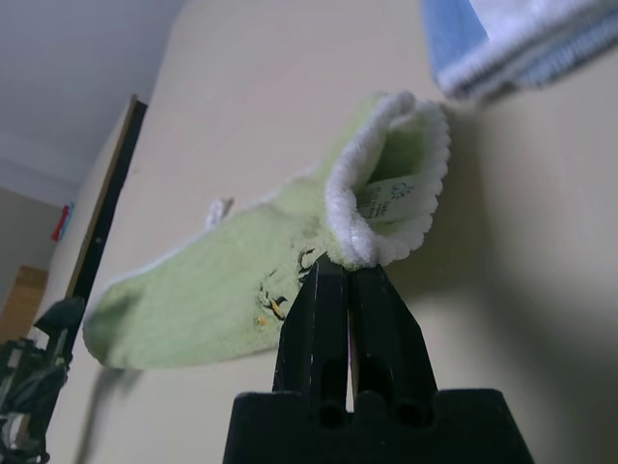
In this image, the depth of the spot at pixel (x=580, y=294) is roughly 0.103 metres.
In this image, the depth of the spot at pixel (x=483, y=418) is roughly 0.060 metres.
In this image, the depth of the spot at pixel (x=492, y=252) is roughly 0.127 metres.
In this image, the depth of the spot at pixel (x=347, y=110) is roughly 0.217 metres.
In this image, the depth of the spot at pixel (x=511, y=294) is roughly 0.117 metres.
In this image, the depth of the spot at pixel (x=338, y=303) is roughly 0.092 metres.
